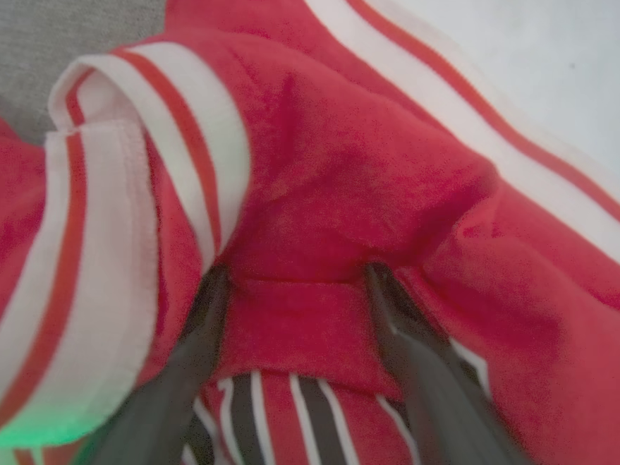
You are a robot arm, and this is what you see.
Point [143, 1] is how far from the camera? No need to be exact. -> 5 inches
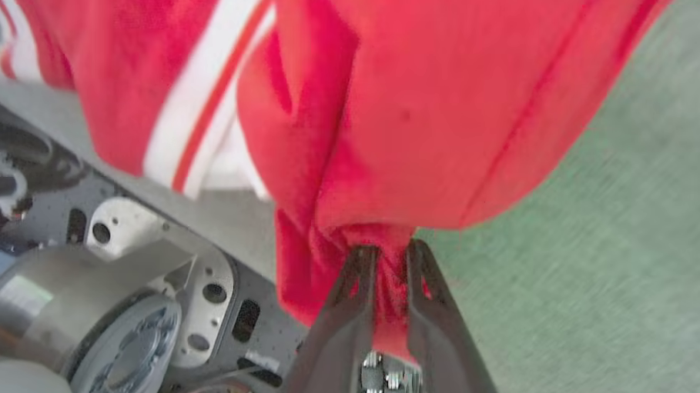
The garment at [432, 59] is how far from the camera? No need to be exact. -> 3 inches
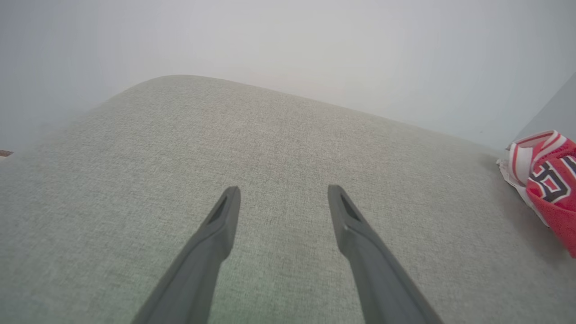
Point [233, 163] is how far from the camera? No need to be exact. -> 9 inches
